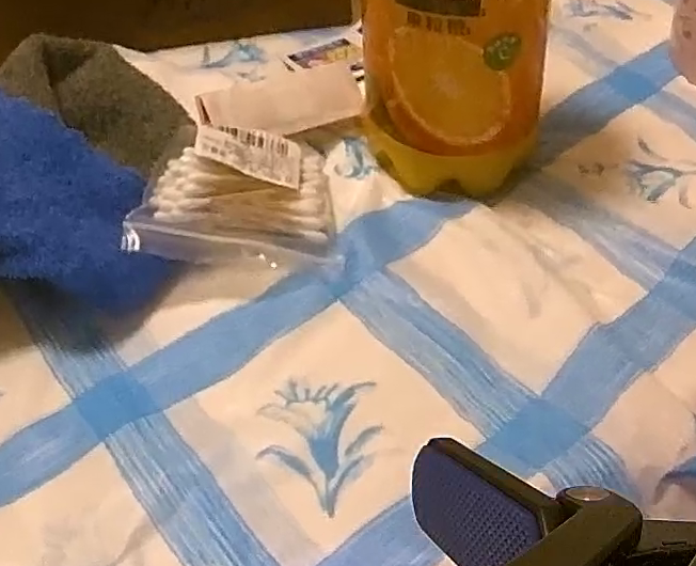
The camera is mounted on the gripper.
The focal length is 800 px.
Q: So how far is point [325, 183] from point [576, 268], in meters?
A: 0.120 m.
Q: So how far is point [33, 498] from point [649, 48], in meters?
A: 0.414 m.
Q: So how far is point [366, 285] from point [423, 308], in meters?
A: 0.027 m.
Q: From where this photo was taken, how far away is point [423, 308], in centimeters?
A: 32.7 cm.
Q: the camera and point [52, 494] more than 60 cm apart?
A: No.
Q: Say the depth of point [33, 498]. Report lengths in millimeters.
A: 270 mm.
